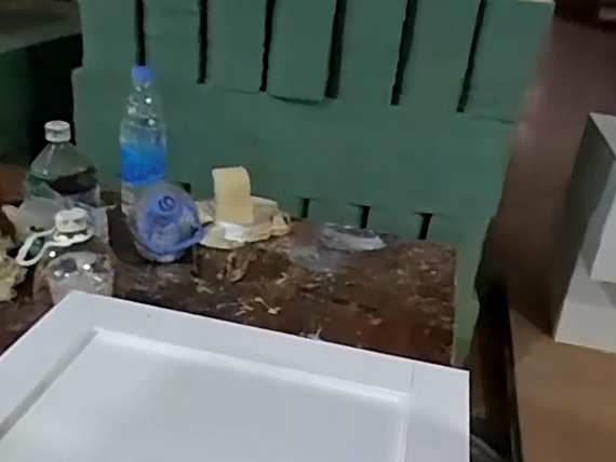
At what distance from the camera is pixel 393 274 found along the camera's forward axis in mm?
814

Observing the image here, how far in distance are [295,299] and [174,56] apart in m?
0.746

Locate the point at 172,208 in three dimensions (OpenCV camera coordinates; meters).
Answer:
(-0.152, -0.025, 0.720)

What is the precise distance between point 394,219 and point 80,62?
768 mm

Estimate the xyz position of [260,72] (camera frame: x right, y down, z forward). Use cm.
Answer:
(-9.5, -31.9, 129.6)

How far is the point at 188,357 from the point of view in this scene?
20.24 inches

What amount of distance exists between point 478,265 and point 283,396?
123.8 cm

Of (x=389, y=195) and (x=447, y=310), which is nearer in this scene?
(x=447, y=310)

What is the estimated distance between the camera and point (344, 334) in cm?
71.0

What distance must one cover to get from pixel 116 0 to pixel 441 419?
1.097 m

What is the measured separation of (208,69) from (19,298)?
2.421 ft

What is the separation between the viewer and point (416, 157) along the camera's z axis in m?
1.361

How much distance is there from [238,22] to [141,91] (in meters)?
0.504

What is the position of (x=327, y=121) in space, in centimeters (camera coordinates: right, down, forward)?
(4.1, -22.7, 133.4)

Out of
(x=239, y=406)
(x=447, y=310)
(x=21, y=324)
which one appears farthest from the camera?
(x=447, y=310)

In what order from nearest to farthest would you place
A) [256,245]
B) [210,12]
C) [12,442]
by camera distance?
[12,442], [256,245], [210,12]

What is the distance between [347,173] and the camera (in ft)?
4.541

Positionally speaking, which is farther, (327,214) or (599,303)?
(599,303)

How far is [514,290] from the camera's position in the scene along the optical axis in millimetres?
1730

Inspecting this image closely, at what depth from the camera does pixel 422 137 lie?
1319 mm

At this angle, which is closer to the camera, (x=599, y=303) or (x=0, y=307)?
(x=0, y=307)

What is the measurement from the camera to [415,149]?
1.350 metres

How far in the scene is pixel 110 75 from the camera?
1315 millimetres
